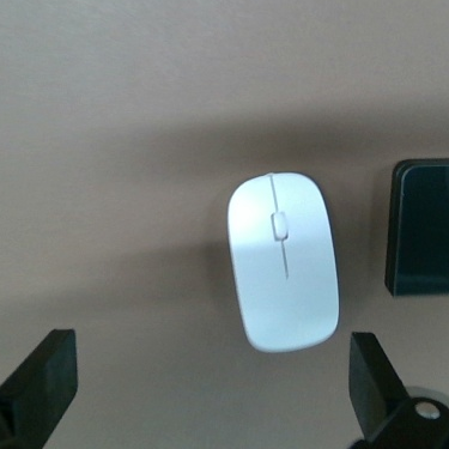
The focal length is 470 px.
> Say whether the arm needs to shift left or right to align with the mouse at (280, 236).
The mouse at (280, 236)? right.
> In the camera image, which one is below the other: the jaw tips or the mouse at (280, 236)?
The jaw tips appear below the mouse at (280, 236) in the camera image.
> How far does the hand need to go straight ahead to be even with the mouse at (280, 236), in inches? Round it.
Close to 4 in.
